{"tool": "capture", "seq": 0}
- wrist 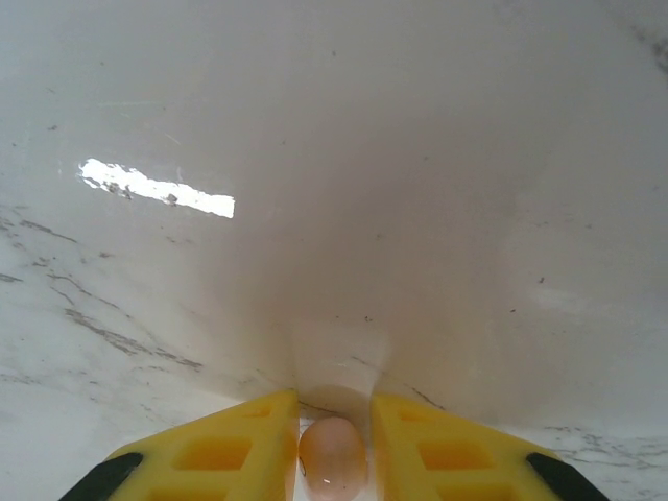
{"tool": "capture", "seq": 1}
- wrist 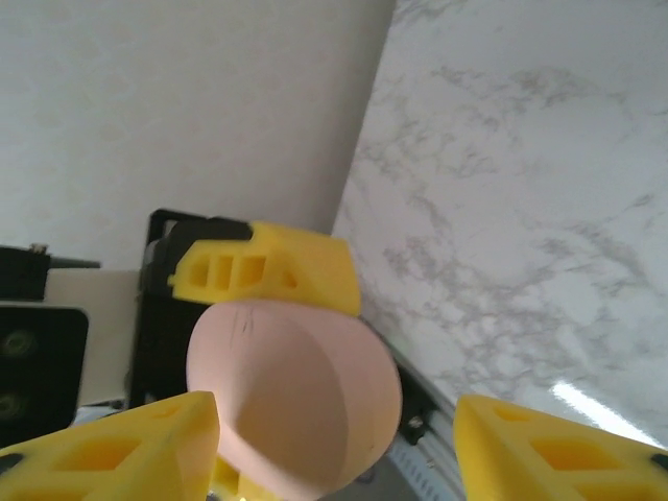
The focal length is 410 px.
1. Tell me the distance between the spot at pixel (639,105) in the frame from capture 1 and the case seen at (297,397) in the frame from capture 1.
39.9 centimeters.
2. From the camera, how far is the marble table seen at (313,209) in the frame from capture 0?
6.6 centimeters.
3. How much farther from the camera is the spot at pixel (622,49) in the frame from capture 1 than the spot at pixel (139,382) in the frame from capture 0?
26.5 centimeters.
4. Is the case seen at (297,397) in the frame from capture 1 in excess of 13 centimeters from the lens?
No.
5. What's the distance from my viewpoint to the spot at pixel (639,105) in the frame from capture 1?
34.4 centimeters.
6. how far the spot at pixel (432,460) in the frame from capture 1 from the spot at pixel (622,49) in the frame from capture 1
47.5 centimeters.
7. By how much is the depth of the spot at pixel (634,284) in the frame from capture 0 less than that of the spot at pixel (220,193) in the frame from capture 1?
63.0 centimeters.
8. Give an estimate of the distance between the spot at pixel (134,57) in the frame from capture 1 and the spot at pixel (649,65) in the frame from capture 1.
59.9 centimeters.
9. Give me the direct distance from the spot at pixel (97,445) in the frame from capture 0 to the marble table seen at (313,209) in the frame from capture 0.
9.6 centimeters.
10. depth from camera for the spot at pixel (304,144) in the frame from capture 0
6.1 centimeters.
